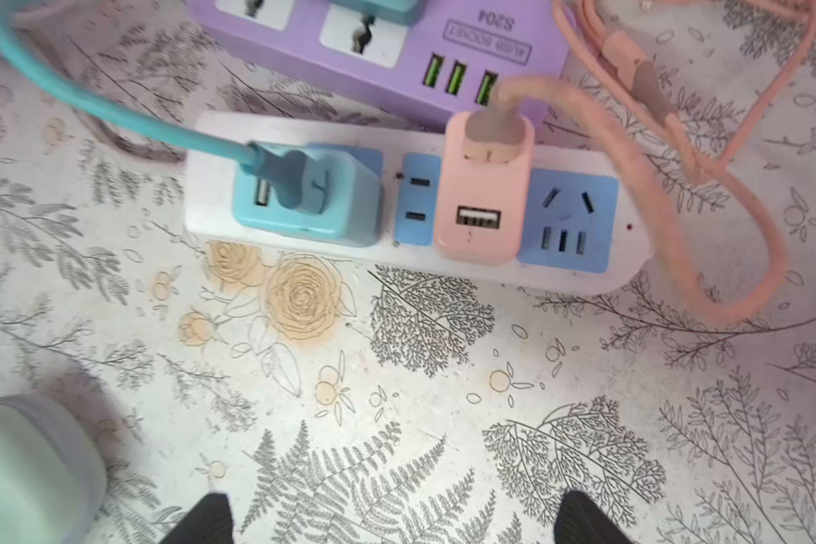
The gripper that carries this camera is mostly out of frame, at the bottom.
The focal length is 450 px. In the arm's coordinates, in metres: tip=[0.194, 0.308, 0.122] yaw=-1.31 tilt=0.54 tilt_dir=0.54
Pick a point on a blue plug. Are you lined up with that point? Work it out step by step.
Blue plug: at (309, 194)
Spot straight below the gripper: (428, 395)
Offset right in the image ≈ -0.026 m
Offset up in the image ≈ 0.070 m
Image right, in the arm's axes = (cos(yaw), sin(yaw)) = (cos(-1.31), sin(-1.31)) = (0.258, -0.966)
Image up, in the arm's axes = (-sin(yaw), cos(yaw)) = (0.966, 0.258)
Move = offset right × image right + offset up × image up = -0.026 × (0.258, -0.966) + 0.070 × (0.966, 0.258) = (0.061, 0.043) m
New position = tip + move = (0.194, 0.308) + (0.061, 0.043) = (0.255, 0.351) m
Length of the move = √(0.061² + 0.043²) = 0.075 m
Lined up (within 0.02 m)? 0.075 ≥ 0.02, so no
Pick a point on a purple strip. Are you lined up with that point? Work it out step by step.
Purple strip: at (386, 41)
Spot straight below the gripper: (428, 395)
Offset right in the image ≈ -0.015 m
Offset up in the image ≈ 0.139 m
Image right, in the arm's axes = (cos(yaw), sin(yaw)) = (cos(-1.31), sin(-1.31)) = (0.258, -0.966)
Image up, in the arm's axes = (-sin(yaw), cos(yaw)) = (0.966, 0.258)
Move = offset right × image right + offset up × image up = -0.015 × (0.258, -0.966) + 0.139 × (0.966, 0.258) = (0.130, 0.050) m
New position = tip + move = (0.194, 0.308) + (0.130, 0.050) = (0.324, 0.358) m
Length of the move = √(0.130² + 0.050²) = 0.139 m
Lined up (within 0.02 m)? 0.139 ≥ 0.02, so no
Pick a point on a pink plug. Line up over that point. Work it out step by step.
Pink plug: at (482, 188)
Spot straight below the gripper: (428, 395)
Offset right in the image ≈ 0.022 m
Offset up in the image ≈ 0.073 m
Image right, in the arm's axes = (cos(yaw), sin(yaw)) = (cos(-1.31), sin(-1.31)) = (0.258, -0.966)
Image up, in the arm's axes = (-sin(yaw), cos(yaw)) = (0.966, 0.258)
Move = offset right × image right + offset up × image up = 0.022 × (0.258, -0.966) + 0.073 × (0.966, 0.258) = (0.076, -0.002) m
New position = tip + move = (0.194, 0.308) + (0.076, -0.002) = (0.270, 0.306) m
Length of the move = √(0.076² + (-0.002)²) = 0.076 m
Lined up before moving (within 0.02 m)? 0.076 ≥ 0.02, so no
